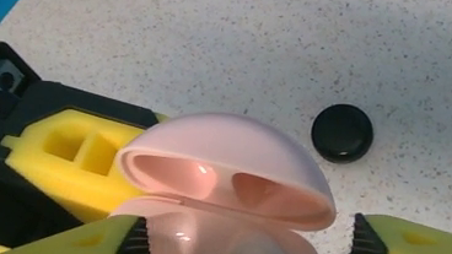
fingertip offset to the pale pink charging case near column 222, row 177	left by 1 cm; up by 1 cm; forward by 1 cm
